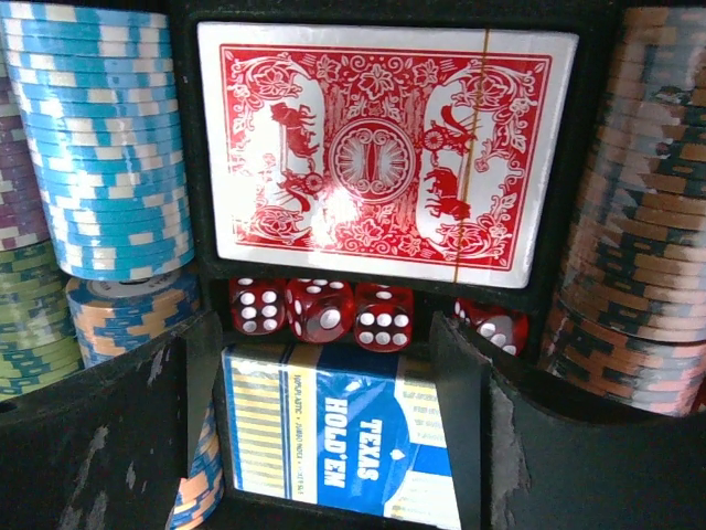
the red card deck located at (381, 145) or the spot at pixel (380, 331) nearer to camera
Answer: The red card deck located at (381, 145) is nearer the lens.
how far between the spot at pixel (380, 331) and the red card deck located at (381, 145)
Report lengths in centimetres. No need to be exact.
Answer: About 6 centimetres.
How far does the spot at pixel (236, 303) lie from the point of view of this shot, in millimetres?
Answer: I'd say 146 millimetres.
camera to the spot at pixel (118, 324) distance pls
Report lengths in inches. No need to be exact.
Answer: 5 inches, roughly.
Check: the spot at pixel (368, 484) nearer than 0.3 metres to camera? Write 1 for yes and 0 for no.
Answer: 1
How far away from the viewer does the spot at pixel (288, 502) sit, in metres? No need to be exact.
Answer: Somewhere near 0.18 metres.
